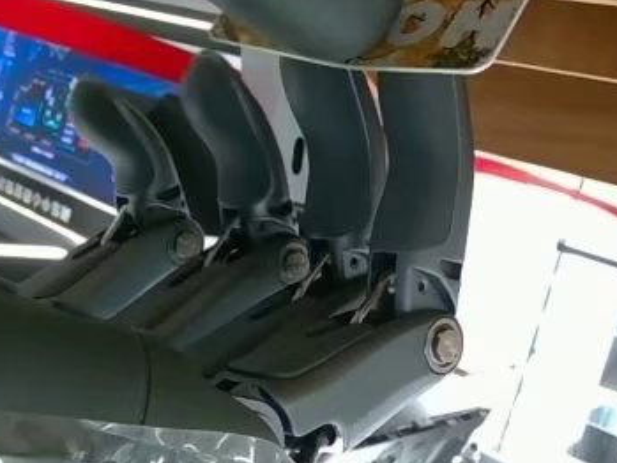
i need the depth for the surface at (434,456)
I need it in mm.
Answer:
2849
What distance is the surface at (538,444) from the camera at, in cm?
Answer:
401.2
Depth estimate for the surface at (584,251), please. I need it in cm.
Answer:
382.6
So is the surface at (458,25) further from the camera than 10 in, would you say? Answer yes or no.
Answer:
no
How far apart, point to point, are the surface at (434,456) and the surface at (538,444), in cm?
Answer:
139.8
